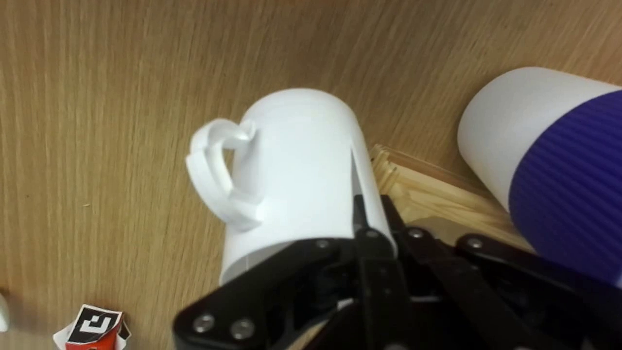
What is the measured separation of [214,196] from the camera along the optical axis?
125mm

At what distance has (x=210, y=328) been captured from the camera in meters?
0.08

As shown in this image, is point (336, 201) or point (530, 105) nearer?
point (336, 201)

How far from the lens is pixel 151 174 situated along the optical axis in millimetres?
215

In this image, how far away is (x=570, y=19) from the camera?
0.602 ft

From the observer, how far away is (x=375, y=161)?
0.20m

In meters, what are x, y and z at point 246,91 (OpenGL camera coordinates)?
(-0.035, 0.046, -0.192)

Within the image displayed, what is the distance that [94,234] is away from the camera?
0.770 ft

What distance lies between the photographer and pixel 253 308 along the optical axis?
91 millimetres

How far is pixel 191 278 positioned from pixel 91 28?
0.17 m

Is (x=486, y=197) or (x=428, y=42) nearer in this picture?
(x=428, y=42)

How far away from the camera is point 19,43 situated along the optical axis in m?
0.17

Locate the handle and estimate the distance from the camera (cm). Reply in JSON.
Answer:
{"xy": [207, 182], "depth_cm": 12.5}

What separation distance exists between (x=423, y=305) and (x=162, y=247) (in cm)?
19.9

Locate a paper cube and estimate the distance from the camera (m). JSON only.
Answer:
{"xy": [95, 325], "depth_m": 0.257}

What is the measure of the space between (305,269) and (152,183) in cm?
14.8

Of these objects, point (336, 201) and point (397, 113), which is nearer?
point (336, 201)

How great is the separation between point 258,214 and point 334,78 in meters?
0.09

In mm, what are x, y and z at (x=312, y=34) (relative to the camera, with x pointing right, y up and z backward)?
(1, 72, -179)
